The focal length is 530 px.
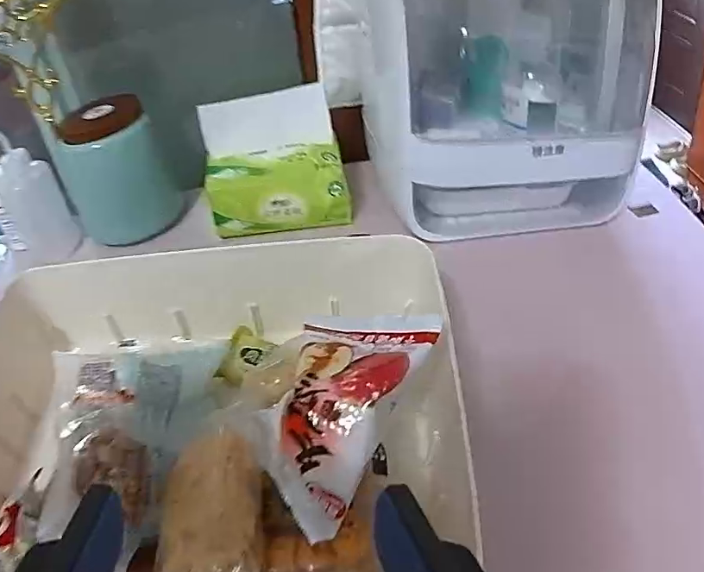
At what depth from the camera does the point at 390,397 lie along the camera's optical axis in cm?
24.6

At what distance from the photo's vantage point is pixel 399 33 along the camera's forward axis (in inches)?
13.44

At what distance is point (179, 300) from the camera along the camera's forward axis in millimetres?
371

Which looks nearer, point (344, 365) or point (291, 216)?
point (344, 365)

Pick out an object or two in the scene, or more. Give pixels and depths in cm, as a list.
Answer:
- desk [635, 454]: 31.5 cm

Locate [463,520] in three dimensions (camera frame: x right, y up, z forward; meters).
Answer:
(0.054, -0.103, 0.218)

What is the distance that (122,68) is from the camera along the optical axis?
0.50 m

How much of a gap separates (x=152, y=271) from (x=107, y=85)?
0.29 meters

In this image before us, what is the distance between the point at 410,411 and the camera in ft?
1.12

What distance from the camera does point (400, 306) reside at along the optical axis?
37.6 cm

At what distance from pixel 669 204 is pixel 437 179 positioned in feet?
1.07

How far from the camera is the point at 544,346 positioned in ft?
1.27

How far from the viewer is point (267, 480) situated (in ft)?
0.84

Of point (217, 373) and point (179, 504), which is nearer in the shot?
point (179, 504)

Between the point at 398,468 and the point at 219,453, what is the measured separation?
11.8 centimetres

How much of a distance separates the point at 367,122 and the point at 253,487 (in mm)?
373

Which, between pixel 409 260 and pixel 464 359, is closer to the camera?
pixel 409 260

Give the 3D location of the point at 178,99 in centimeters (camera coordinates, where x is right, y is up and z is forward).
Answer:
(-18.3, 21.2, 53.8)
